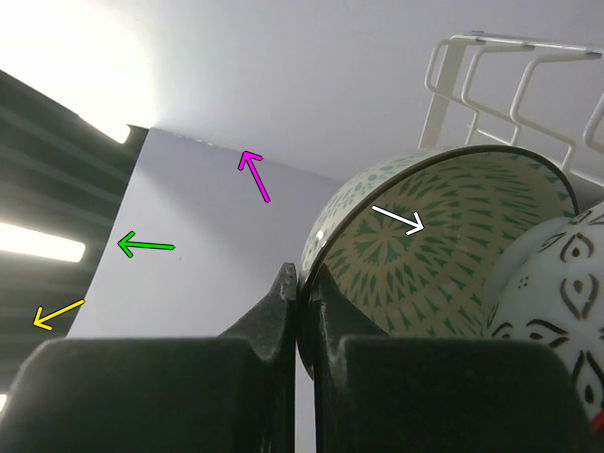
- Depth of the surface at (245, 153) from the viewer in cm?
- 85.4 cm
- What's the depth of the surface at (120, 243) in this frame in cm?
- 94.1 cm
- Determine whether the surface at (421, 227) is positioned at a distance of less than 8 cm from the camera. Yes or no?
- no
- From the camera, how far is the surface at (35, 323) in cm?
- 215.6 cm
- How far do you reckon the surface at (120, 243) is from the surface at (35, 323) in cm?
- 173.5 cm
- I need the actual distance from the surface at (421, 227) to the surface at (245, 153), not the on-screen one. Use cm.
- 73.0 cm
